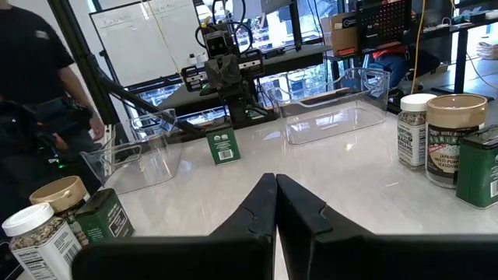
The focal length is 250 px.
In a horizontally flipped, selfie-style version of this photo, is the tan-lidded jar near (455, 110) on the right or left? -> Left.
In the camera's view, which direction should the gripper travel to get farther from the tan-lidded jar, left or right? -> Left.
